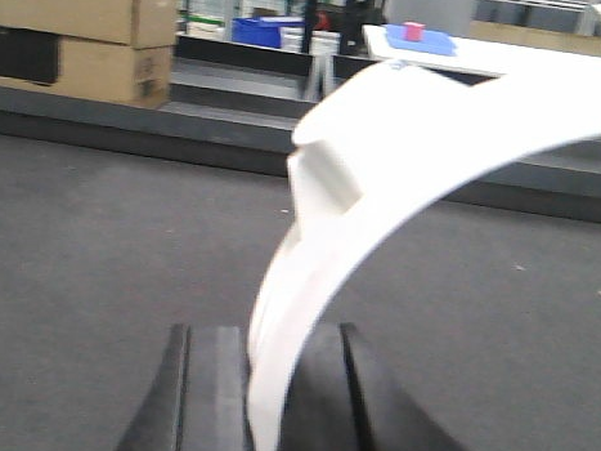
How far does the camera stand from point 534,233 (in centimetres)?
90.8

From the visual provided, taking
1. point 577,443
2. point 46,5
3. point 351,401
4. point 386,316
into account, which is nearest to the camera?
point 351,401

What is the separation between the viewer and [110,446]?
0.47 meters

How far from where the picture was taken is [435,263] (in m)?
0.79

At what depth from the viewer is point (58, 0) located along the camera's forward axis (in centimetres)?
89.2

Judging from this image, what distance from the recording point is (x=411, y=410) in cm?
9.0

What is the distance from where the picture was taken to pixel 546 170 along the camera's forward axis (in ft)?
3.06

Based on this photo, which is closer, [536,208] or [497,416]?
[497,416]

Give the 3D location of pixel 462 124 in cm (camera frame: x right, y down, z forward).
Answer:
(2.5, -1.6, 10.0)

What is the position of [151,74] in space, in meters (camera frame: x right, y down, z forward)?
(-0.244, -0.248, 1.017)

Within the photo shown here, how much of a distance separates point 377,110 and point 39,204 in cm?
75.5

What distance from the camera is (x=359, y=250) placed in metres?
0.10

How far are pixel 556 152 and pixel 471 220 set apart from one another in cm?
25.8

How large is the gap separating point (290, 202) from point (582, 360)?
0.40 metres

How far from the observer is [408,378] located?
599 millimetres

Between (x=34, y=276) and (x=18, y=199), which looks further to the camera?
(x=18, y=199)

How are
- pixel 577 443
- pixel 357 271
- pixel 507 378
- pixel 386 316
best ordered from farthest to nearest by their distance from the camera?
pixel 357 271, pixel 386 316, pixel 507 378, pixel 577 443

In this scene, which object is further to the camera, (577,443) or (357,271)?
(357,271)

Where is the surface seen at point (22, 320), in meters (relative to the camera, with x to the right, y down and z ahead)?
(-0.261, 0.089, 0.590)

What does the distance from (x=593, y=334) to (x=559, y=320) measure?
36mm

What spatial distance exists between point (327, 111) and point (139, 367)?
1.570ft

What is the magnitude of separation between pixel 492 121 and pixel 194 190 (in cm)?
80.7

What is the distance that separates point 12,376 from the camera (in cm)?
52.5
